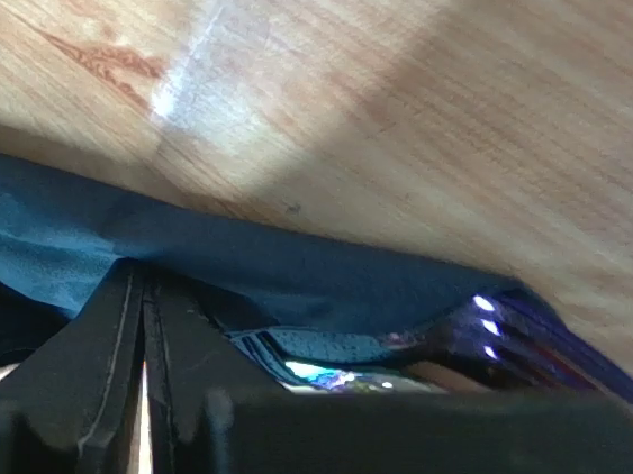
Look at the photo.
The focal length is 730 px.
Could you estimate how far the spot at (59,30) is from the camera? I'd say 111mm.
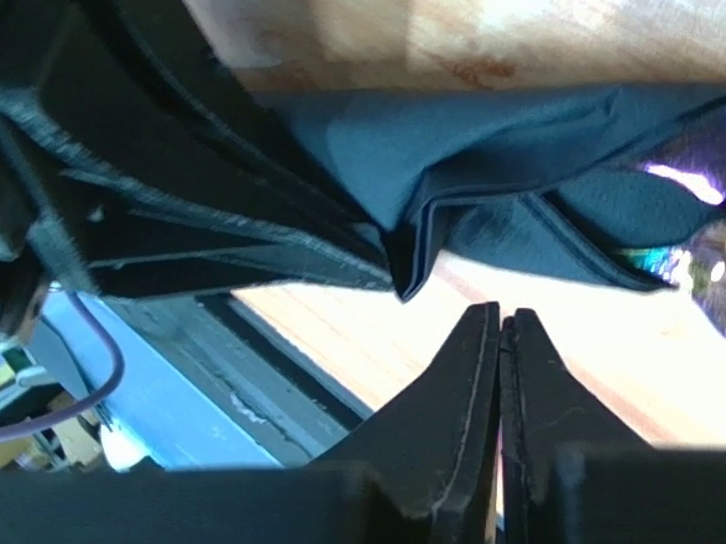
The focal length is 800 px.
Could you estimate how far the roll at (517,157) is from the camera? I'd say 154mm.
